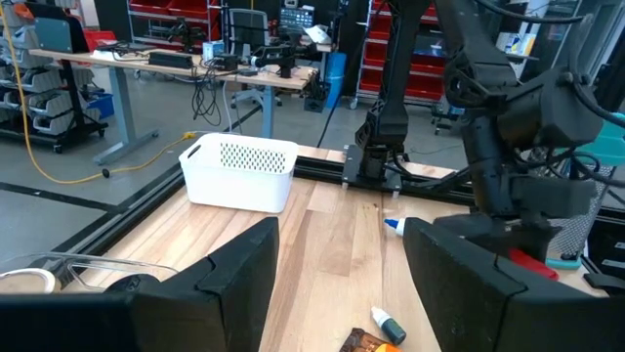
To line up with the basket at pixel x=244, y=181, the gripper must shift left.
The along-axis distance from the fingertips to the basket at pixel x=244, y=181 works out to forty centimetres.
